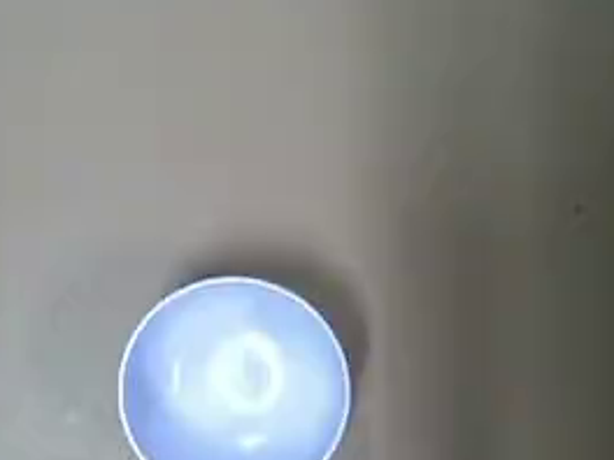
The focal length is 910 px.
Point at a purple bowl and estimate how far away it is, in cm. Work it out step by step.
Position in the image: (236, 386)
Edge pixels: (119, 391), (352, 391)
Apparent size = 352 - 119 = 233 px
Real size ≈ 13.8 cm
Depth = focal length · real size / apparent size = 910 · 13.8 / 233 = 53.9 cm
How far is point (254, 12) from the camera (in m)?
0.56
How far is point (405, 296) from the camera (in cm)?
57.6
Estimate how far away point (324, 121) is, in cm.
56.3
